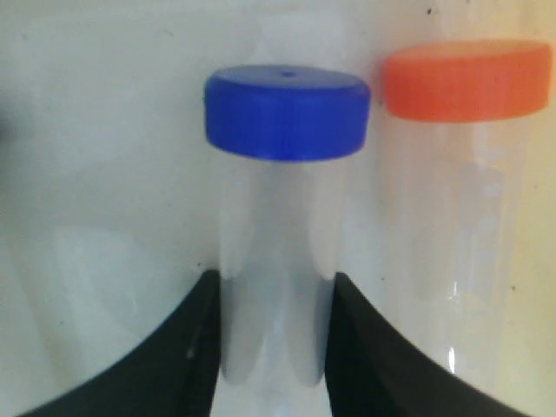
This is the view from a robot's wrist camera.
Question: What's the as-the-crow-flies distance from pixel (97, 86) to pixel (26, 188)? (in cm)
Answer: Close to 3.0 cm.

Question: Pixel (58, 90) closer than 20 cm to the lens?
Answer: yes

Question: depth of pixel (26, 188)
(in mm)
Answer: Roughly 101 mm.

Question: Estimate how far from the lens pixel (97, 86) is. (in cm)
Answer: 9.6 cm, roughly.

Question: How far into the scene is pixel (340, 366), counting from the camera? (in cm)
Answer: Looks like 7.5 cm.

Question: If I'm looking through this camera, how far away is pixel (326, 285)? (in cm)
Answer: The depth is 10.4 cm.

